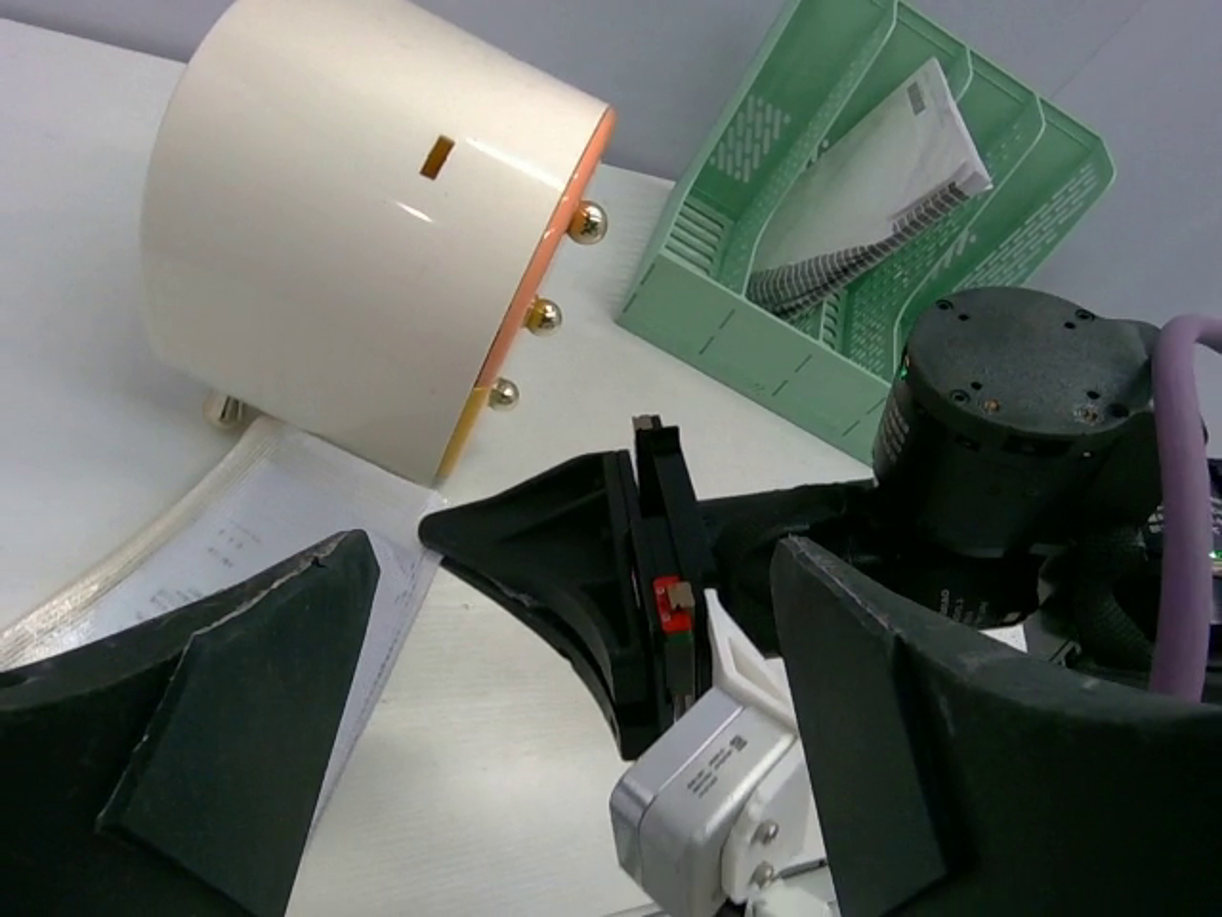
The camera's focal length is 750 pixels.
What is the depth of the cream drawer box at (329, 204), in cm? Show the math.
Physical size ≈ 17.0 cm
Endpoints: (160, 123), (531, 301)
Size in pixels = sqrt((531 - 160)^2 + (301 - 123)^2) = 411 px
Distance = focal length * physical size / size in pixels = 750 * 17.0 / 411 = 31.0 cm
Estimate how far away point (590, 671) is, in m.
0.24
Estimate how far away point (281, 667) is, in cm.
10.8
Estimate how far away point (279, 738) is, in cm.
10.8
